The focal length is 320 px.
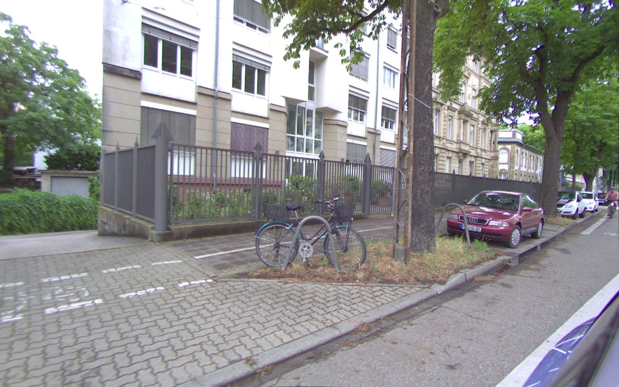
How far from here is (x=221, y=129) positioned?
14.1m

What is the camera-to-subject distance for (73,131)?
2814 cm

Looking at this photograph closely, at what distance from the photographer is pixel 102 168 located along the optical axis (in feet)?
35.8

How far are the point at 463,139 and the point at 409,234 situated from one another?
29.7 meters

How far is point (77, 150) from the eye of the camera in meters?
26.9

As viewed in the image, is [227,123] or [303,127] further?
[303,127]

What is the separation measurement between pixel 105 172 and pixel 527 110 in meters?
16.8

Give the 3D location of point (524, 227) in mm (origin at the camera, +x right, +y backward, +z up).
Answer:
(5993, -8748, -1004)

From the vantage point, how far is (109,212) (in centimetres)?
953

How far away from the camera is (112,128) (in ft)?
36.8

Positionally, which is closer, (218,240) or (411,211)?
(411,211)

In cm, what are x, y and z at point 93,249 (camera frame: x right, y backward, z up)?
(-387, -586, -104)

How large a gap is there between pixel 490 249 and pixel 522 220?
185cm

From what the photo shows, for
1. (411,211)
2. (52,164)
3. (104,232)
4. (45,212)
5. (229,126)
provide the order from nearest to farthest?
(411,211)
(104,232)
(45,212)
(229,126)
(52,164)

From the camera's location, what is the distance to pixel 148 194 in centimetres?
743

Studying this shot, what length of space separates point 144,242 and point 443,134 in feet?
93.7

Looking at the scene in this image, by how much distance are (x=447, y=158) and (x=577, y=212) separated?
14705 mm

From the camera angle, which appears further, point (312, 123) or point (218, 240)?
point (312, 123)

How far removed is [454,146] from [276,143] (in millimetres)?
22066

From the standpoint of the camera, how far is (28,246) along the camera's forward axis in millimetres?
6071

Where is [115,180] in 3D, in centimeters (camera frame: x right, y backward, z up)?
(-571, -961, 28)

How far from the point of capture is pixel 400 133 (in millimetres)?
5516

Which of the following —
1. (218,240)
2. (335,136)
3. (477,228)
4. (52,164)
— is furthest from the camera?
(52,164)
